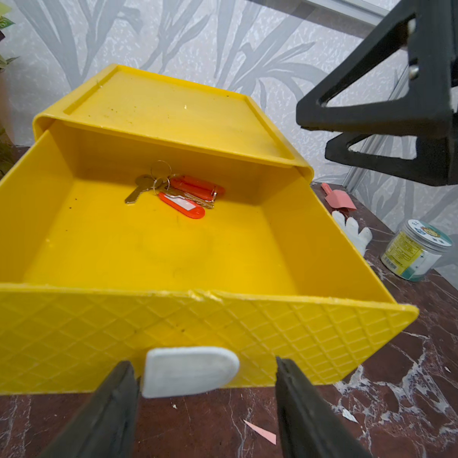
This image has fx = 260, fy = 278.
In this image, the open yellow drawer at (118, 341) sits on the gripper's left.
